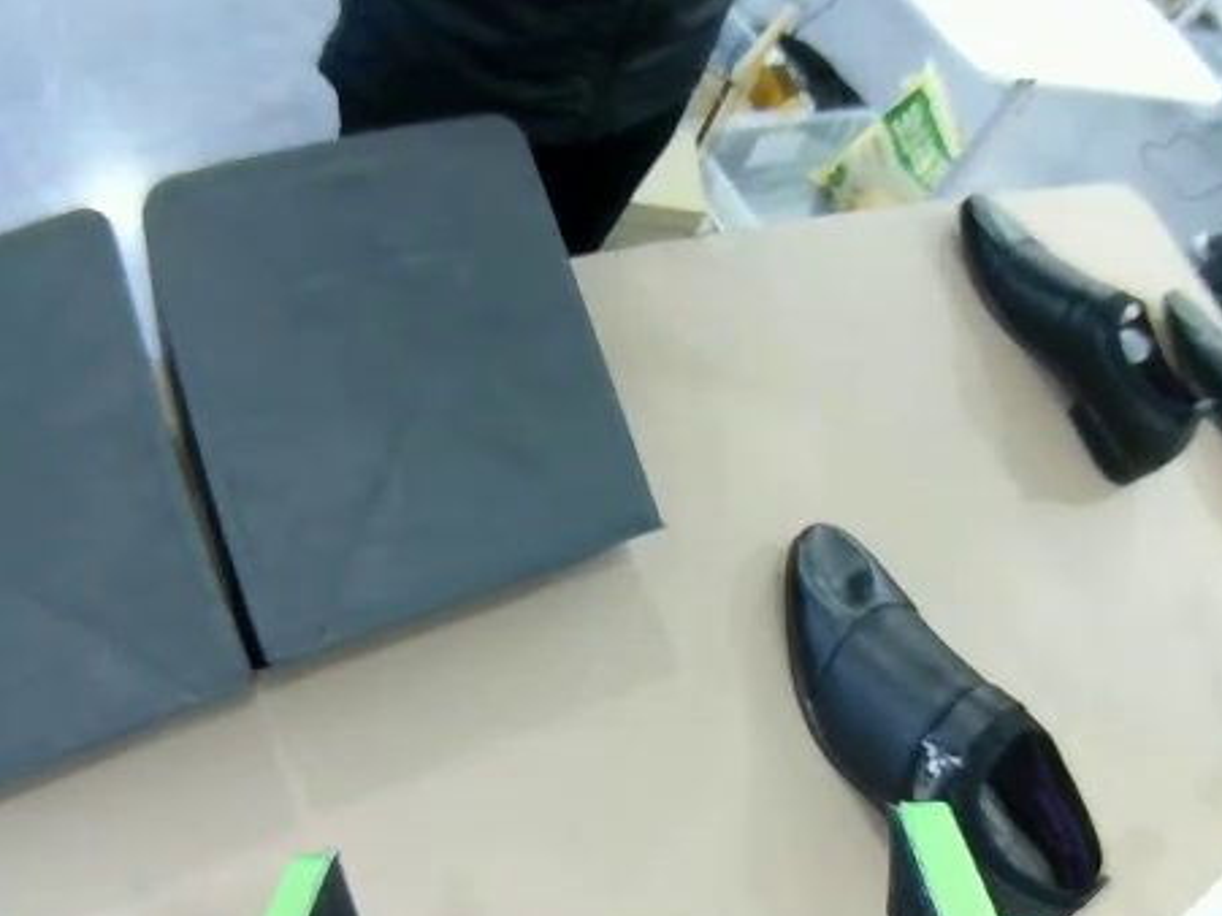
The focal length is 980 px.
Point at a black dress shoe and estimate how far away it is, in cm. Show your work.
Location: (903, 716)
Endpoints: (866, 794), (983, 677)
Size in the image = sqrt((983 - 866)**2 + (794 - 677)**2) = 165 px
Actual size ~ 9.2 cm
Distance from the camera = focal length * actual size / size in the image = 980 * 9.2 / 165 = 54.6 cm
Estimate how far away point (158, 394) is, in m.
0.421
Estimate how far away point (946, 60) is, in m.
2.463
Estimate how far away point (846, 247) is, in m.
0.717
